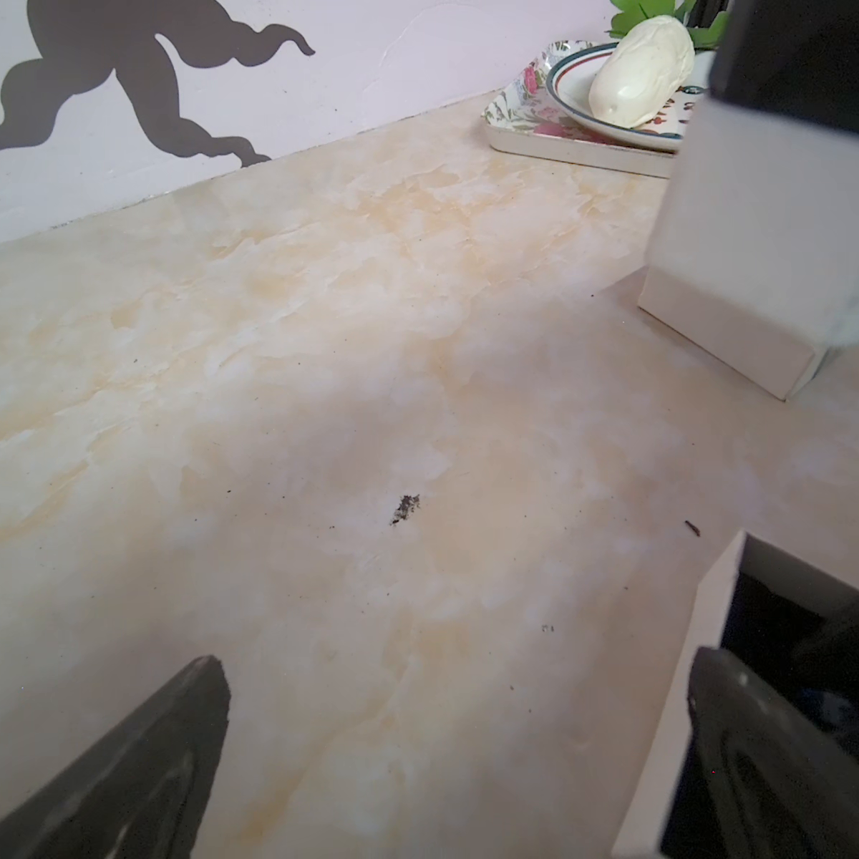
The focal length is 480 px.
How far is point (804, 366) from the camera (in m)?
0.185
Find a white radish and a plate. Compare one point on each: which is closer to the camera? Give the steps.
White radish: pixel (650, 64), depth ~ 31.5 cm
Plate: pixel (573, 73), depth ~ 36.8 cm
Comparison: 31.5 < 36.8
Answer: white radish
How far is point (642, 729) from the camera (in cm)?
12.6
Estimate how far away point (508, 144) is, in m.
0.345
